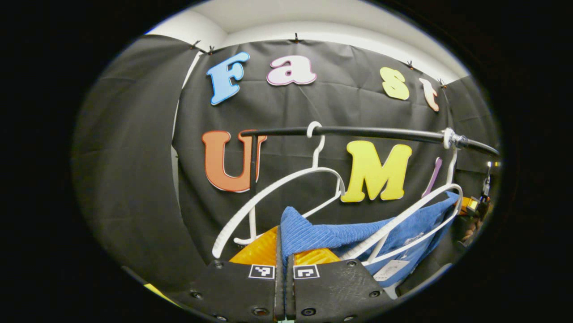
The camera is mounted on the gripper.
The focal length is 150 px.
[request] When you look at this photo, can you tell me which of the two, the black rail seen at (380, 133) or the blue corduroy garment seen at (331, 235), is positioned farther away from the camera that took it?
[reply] the black rail
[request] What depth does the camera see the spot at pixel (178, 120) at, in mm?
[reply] 524mm
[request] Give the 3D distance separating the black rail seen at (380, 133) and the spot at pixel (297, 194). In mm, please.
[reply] 451mm
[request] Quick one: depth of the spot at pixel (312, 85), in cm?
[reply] 52.4cm
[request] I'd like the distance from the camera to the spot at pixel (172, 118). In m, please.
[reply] 0.488m
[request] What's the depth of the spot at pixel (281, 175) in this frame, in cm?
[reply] 57.6cm
